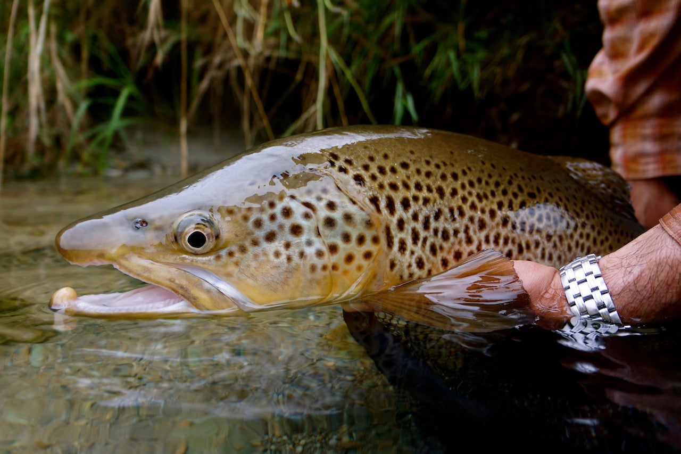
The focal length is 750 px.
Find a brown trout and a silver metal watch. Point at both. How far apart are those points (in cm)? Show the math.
Brown trout: at (349, 224), depth ≈ 47.9 cm
Silver metal watch: at (588, 290), depth ≈ 46.9 cm
Difference across the image ≈ 15.5 cm
Depth difference = 47.9 - 46.9 = 1.0 cm
Total distance = √(difference across the image² + depth difference²) = √(15.5² + 1.0²) = 15.5 cm
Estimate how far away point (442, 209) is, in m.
0.506
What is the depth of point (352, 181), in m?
0.488
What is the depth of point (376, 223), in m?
0.486
